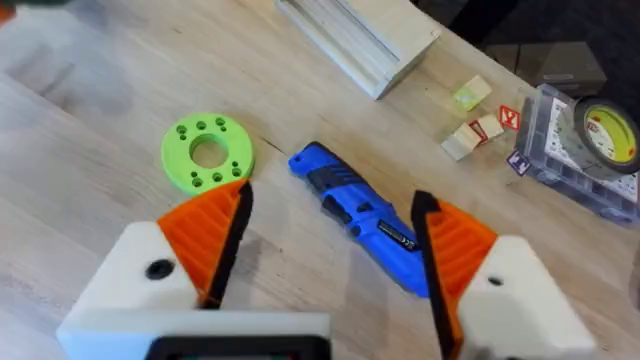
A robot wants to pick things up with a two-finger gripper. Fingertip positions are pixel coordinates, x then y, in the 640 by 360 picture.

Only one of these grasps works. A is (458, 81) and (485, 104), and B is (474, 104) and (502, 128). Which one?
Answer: A

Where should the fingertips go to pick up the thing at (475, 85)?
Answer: [[456, 83], [482, 108]]

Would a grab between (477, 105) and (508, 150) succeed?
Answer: No

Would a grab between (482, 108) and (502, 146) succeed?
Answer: Yes

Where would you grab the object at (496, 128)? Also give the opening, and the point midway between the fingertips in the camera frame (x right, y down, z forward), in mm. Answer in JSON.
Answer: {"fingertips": [[467, 118], [488, 150]], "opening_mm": 50, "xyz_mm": [201, -53, 480]}

